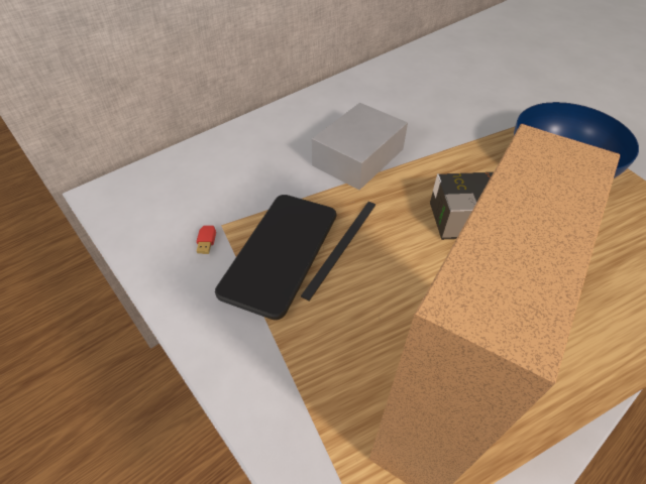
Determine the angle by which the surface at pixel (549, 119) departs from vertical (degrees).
24°
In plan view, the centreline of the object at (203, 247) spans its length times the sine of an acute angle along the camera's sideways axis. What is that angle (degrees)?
0°
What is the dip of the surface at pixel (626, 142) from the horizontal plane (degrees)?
80°
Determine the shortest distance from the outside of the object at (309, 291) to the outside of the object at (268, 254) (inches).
0.2 in
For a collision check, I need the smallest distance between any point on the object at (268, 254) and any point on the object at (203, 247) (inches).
1.2 in
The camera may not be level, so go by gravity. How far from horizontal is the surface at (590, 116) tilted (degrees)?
82°
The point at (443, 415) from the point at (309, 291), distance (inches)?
8.4 in
